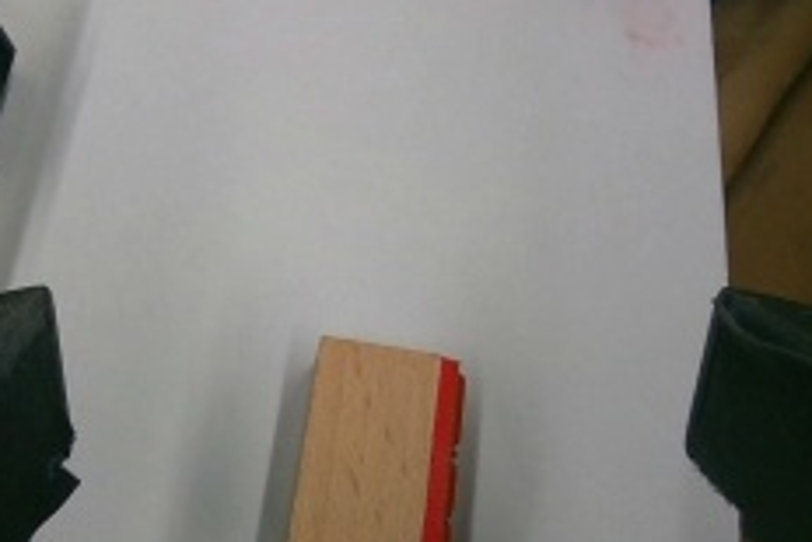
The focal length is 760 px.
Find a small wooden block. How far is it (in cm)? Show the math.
Position in the image: (372, 501)
Edge pixels: (306, 447), (451, 470)
Size in pixels = √((451 − 306)² + (470 − 447)²) = 147 px
Real size ≈ 2.2 cm
Distance = focal length × real size ÷ size in pixels = 760 × 2.2 ÷ 147 = 11.4 cm
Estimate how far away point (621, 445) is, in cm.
13.5
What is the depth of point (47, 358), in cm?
9.1
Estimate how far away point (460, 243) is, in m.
0.146
